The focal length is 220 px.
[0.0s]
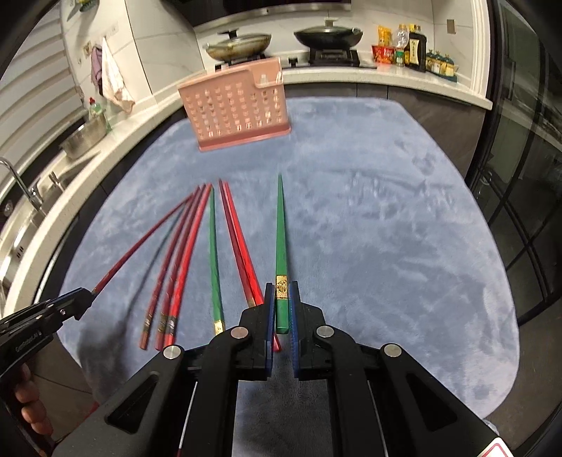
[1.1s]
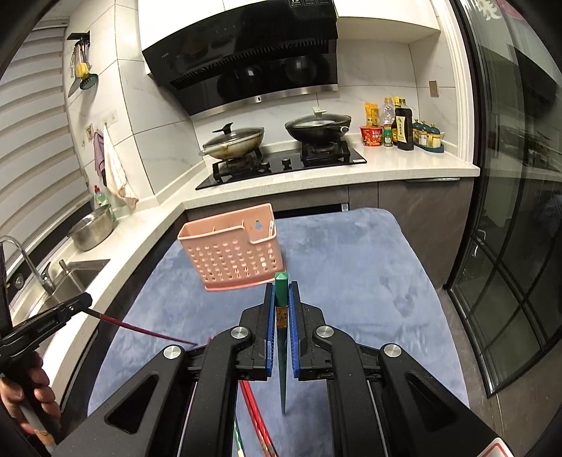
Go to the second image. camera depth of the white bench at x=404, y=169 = 69.6 cm.
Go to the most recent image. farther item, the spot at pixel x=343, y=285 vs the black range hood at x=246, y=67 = The black range hood at x=246, y=67.
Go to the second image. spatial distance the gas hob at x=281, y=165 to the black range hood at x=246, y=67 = 58.0 cm.
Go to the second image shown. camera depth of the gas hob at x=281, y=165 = 93.5 cm.
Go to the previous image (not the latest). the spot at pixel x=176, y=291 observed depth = 20.4 cm.
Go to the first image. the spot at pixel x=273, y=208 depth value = 26.1 cm.
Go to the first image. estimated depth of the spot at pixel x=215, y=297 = 19.5 cm.
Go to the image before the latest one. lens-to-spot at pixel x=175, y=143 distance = 45.8 cm.
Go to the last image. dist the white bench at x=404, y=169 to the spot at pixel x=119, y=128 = 119.5 cm.
